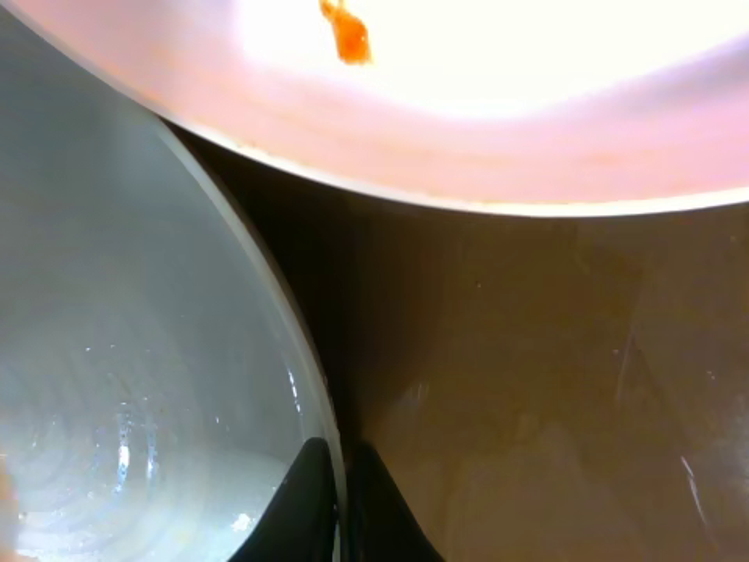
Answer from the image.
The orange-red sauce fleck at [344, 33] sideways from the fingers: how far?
Maybe 0.1 centimeters to the right.

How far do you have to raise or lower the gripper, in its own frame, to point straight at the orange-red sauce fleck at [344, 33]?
Jog 7.3 centimeters up.

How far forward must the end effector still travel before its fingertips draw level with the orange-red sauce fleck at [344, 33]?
Roughly 1.7 centimeters ahead of the tips.

